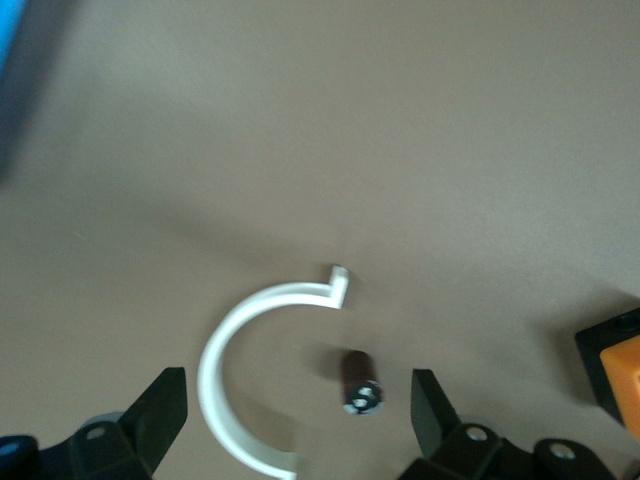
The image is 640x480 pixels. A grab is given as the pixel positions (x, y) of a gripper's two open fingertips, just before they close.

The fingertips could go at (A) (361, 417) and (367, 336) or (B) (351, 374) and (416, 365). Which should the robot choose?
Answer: A

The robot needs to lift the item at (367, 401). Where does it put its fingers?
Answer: [[327, 382], [392, 373]]

